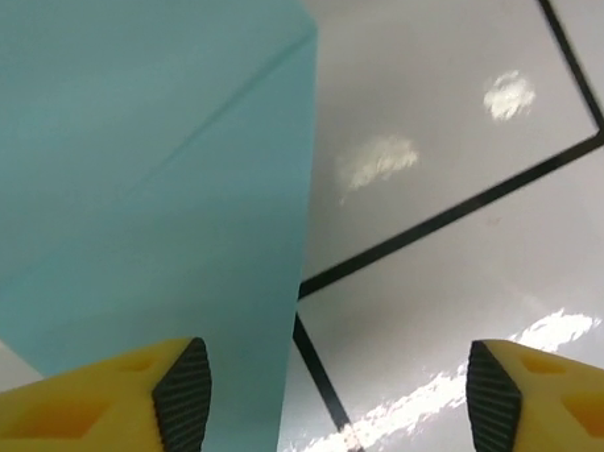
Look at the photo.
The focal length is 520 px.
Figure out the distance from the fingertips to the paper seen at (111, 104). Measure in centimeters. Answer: ~8.6 cm
